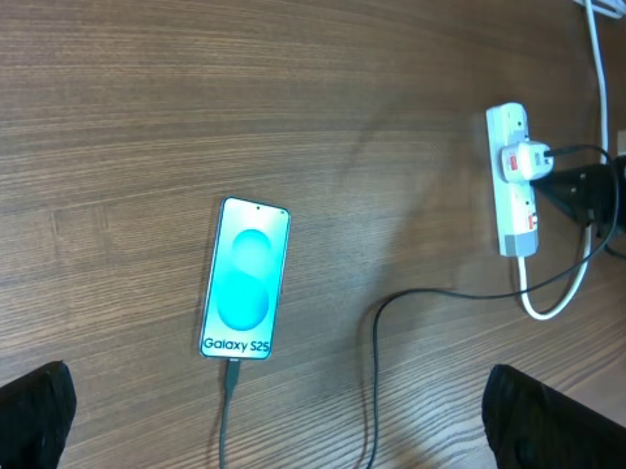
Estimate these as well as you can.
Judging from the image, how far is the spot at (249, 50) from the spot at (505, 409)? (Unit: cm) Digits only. 39.1
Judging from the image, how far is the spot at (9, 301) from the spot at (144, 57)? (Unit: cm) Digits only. 22.2
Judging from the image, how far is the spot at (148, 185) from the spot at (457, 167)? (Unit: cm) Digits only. 38.2
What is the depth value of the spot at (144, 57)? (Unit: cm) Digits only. 35.0
